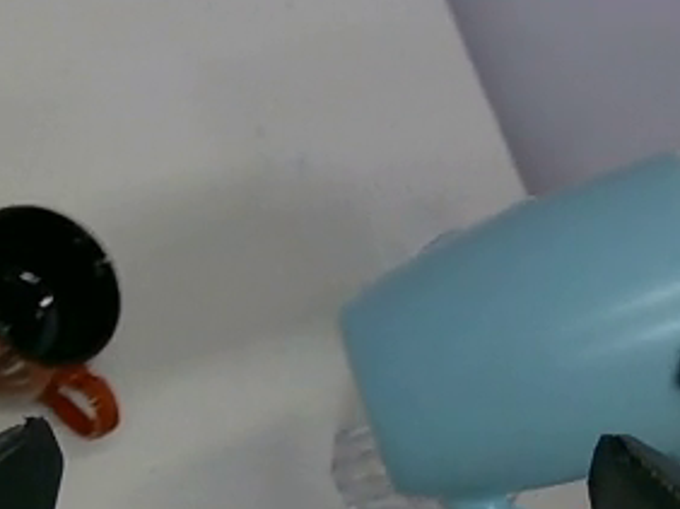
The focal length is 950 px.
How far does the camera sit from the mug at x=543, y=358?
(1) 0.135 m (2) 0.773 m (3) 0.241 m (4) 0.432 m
(3)

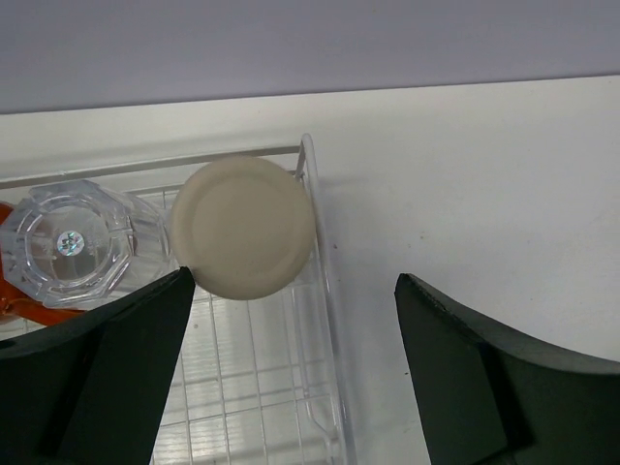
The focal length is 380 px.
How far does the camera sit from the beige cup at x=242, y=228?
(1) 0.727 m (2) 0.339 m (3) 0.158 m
(3)

